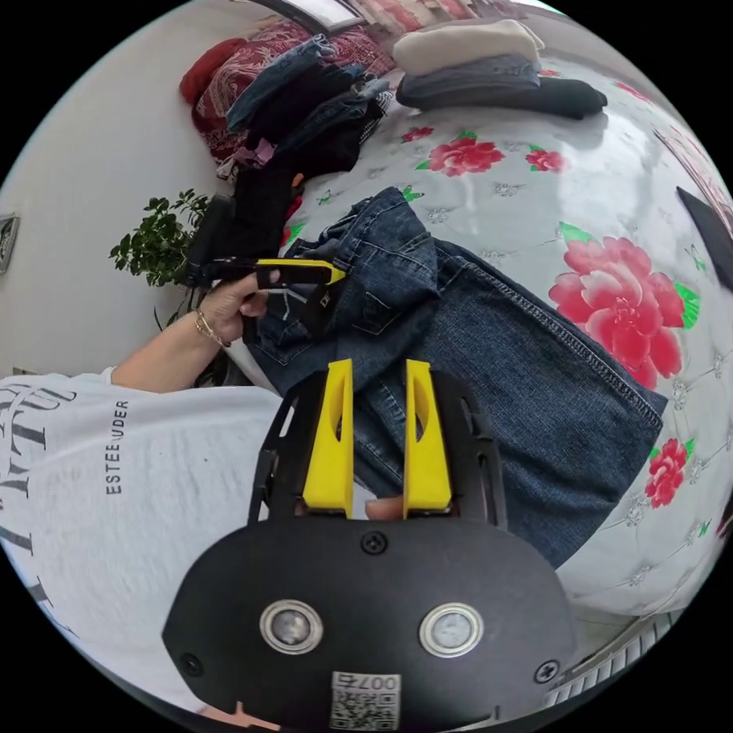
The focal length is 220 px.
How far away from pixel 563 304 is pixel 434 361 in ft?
0.480

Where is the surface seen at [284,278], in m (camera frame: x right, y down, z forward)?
(-0.087, -0.094, 0.221)

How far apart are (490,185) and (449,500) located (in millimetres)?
363

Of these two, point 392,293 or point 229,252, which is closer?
point 392,293

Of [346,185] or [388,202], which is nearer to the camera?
[388,202]

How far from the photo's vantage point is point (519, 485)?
0.498 ft

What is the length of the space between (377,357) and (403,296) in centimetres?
6.9

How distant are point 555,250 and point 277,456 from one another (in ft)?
0.982

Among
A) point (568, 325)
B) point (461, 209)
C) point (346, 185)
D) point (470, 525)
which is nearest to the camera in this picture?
point (470, 525)

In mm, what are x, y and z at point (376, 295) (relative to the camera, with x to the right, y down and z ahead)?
(10, -76, 234)

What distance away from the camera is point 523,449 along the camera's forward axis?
0.519 feet

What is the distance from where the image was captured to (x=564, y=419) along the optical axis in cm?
14.4

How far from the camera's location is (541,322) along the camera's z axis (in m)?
0.165

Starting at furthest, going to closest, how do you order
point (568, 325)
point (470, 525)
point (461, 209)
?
1. point (461, 209)
2. point (568, 325)
3. point (470, 525)

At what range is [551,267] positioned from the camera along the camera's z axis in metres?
0.175

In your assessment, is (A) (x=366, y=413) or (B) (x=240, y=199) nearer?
(A) (x=366, y=413)

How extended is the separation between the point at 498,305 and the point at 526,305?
27 mm

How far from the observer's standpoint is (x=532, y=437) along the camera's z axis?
156mm

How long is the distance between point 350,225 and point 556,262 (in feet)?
0.844

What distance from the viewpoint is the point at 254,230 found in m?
0.446

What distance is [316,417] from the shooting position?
8.5cm

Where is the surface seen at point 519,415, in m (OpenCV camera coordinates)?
(0.133, 0.043, 0.167)

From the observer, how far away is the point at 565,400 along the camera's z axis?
14.6 cm
